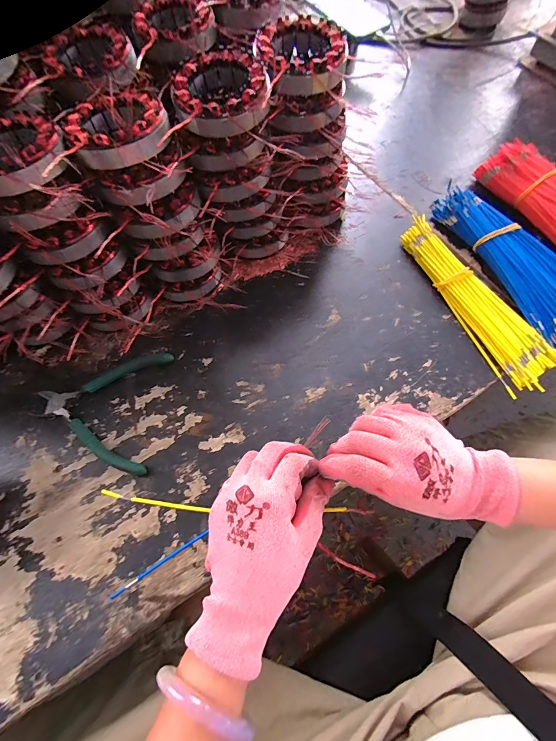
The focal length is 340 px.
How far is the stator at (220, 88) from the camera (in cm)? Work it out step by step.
Edges: (170, 93), (270, 93)
Real size parallel to the image plane ≈ 9.3 cm
Apparent size = 270 − 170 = 100 px
Depth = focal length × real size ÷ apparent size = 340 × 9.3 ÷ 100 = 31.6 cm
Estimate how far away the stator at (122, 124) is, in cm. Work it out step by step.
Edges: (69, 143), (166, 111)
Real size parallel to the image plane ≈ 8.9 cm
Apparent size = √((166 − 69)² + (143 − 111)²) = 102 px
Depth = focal length × real size ÷ apparent size = 340 × 8.9 ÷ 102 = 29.7 cm
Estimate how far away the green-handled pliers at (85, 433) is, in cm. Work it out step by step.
Edges: (40, 415), (174, 356)
Real size parallel to the image plane ≈ 15.5 cm
Apparent size = √((174 − 40)² + (415 − 356)²) = 146 px
Depth = focal length × real size ÷ apparent size = 340 × 15.5 ÷ 146 = 36.1 cm
